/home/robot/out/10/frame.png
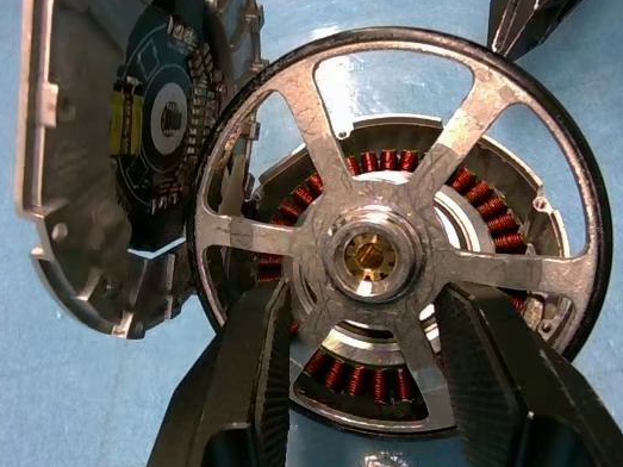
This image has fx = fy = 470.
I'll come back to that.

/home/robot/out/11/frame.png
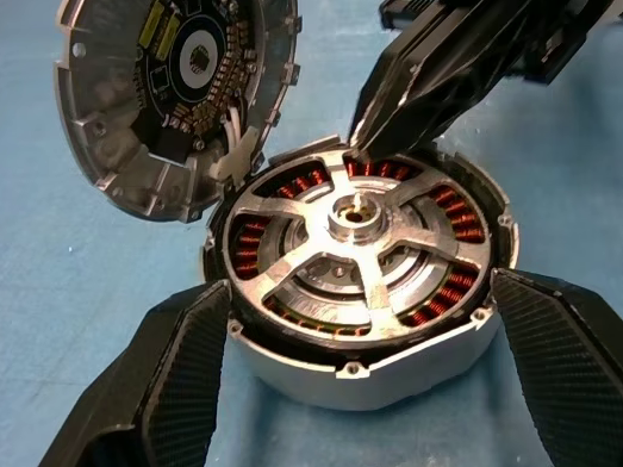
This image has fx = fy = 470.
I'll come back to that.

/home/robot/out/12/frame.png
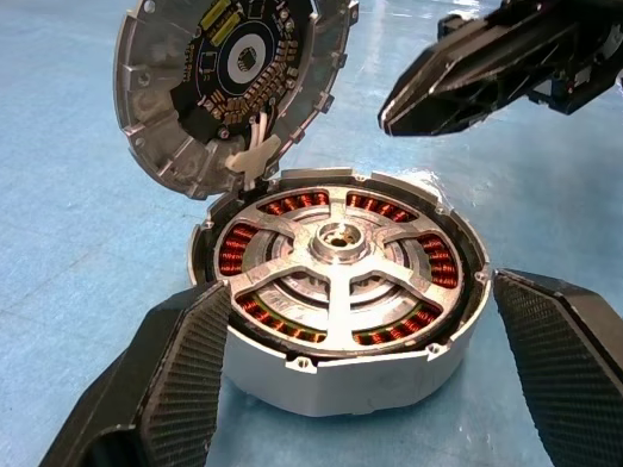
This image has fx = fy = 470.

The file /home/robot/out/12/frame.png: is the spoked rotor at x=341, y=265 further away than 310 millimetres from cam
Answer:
No.
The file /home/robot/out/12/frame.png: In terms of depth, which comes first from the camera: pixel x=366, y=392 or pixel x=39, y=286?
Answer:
pixel x=366, y=392
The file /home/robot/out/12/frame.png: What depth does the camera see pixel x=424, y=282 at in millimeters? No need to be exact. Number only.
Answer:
134
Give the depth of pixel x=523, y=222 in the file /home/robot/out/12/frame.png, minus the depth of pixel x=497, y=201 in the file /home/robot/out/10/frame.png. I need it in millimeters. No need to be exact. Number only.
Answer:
73
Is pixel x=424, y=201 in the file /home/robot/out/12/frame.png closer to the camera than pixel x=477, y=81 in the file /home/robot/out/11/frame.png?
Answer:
No.
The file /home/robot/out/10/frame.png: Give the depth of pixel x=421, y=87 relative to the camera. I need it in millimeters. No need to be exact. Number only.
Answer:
192
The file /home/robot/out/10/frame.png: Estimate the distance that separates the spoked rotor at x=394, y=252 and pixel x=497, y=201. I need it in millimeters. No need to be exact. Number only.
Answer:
55
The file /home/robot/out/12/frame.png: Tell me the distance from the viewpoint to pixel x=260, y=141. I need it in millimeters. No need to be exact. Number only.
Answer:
155
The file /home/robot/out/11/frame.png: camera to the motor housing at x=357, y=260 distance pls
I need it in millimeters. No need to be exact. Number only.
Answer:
126
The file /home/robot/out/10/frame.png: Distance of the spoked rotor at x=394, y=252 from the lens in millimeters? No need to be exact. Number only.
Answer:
92
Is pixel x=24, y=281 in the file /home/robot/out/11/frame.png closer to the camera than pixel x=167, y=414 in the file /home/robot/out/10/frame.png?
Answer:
No.
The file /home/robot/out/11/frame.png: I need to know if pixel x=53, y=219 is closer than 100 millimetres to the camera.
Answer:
No.
